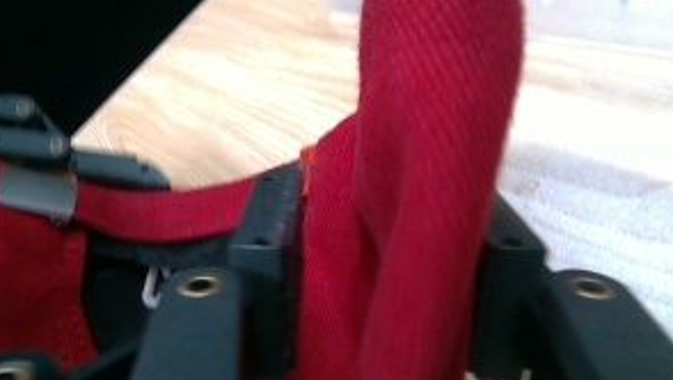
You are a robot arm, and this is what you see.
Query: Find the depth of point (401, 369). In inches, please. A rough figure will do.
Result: 3in
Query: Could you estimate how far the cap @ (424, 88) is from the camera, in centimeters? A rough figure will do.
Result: 7cm
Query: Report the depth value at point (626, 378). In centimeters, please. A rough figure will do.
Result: 6cm
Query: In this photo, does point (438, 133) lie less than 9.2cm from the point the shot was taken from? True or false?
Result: True
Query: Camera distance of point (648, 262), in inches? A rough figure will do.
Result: 7in
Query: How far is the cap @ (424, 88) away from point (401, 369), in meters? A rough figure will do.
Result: 0.04m
